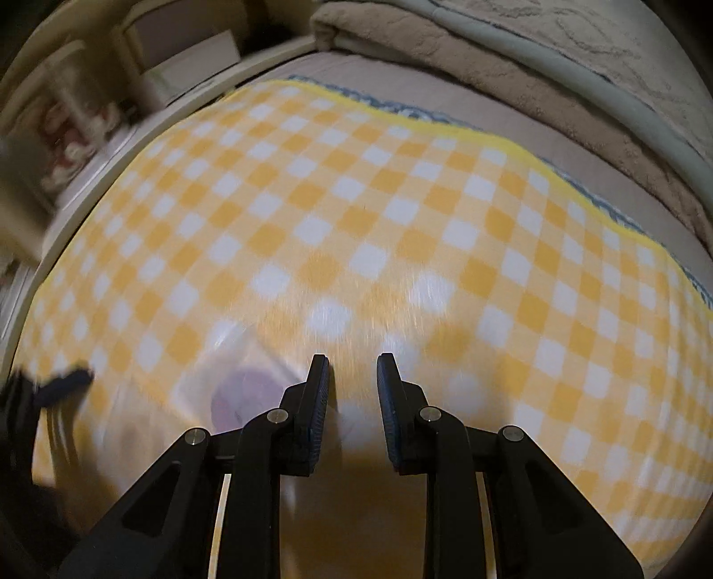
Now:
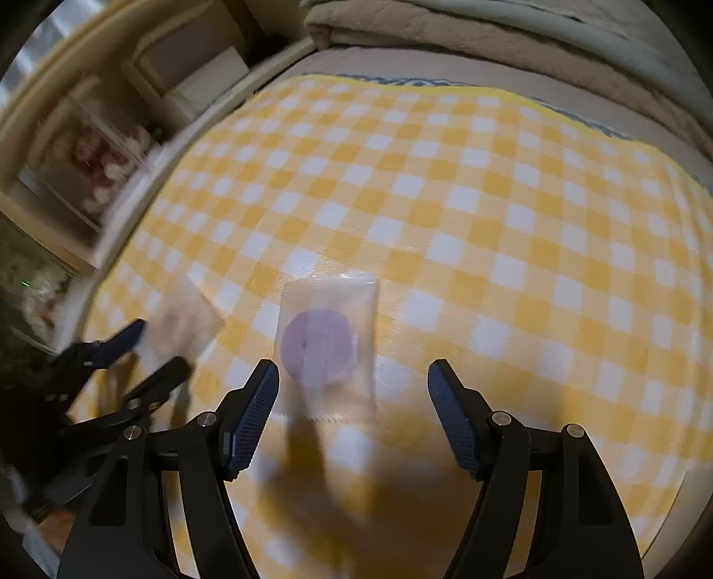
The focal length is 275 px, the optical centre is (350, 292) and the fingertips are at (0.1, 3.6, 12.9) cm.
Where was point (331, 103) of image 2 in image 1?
[307, 122]
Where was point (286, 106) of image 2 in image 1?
[256, 116]
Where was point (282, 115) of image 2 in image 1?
[248, 127]
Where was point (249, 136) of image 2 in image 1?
[205, 147]
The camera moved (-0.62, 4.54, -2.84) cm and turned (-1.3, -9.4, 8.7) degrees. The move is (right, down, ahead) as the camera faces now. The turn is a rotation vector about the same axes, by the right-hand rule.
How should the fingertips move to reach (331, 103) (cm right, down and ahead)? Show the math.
Match in image 1: (307, 122)
Lens distortion: too large to triangulate
Estimated depth ≈ 22.5 cm
Right of the camera ≈ -1.8 cm
Down from the camera ≈ -18.7 cm
Offset = (right, down, depth) − fingertips = (-1.8, -18.7, 22.5) − (0.1, 3.6, 12.9) = (-1.9, -22.3, 9.6) cm
Would closing now pinch that exact spot? no
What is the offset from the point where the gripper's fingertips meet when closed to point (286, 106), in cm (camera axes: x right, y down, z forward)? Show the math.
Match in image 1: (256, 116)
Lens distortion: too large to triangulate
Estimated depth ≈ 23.9 cm
Right of the camera ≈ -6.8 cm
Down from the camera ≈ -19.9 cm
Offset = (right, down, depth) − fingertips = (-6.8, -19.9, 23.9) − (0.1, 3.6, 12.9) = (-6.9, -23.5, 11.0) cm
Would closing now pinch that exact spot? no
